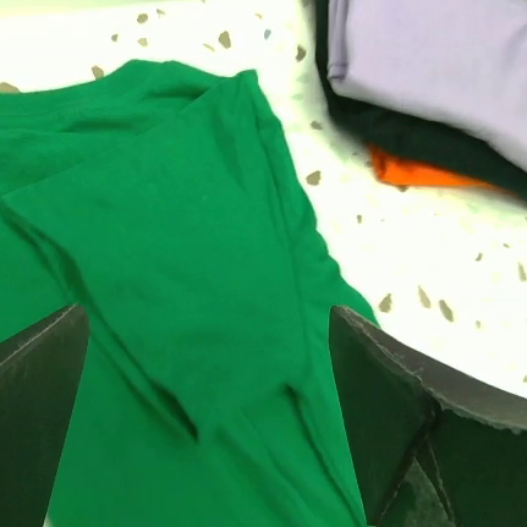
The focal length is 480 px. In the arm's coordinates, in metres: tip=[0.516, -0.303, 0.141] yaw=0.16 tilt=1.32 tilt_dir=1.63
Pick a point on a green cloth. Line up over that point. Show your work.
Green cloth: at (136, 196)
Where the gripper would land: (128, 376)
Error right in the image ≈ -0.005 m
Error up in the image ≈ 0.104 m
Image right, in the arm's axes = (cos(yaw), sin(yaw)) = (cos(0.16), sin(0.16)) = (0.987, 0.159)
Image up, in the arm's axes = (-sin(yaw), cos(yaw)) = (-0.159, 0.987)
Move = error right × image right + error up × image up = -0.005 × (0.987, 0.159) + 0.104 × (-0.159, 0.987) = (-0.021, 0.102) m
New position = tip + move = (0.516, -0.303) + (-0.021, 0.102) = (0.495, -0.201) m
Distance to move = √((-0.021)² + 0.102²) = 0.104 m
Already lined up (within 0.02 m)? 0.104 ≥ 0.02, so no
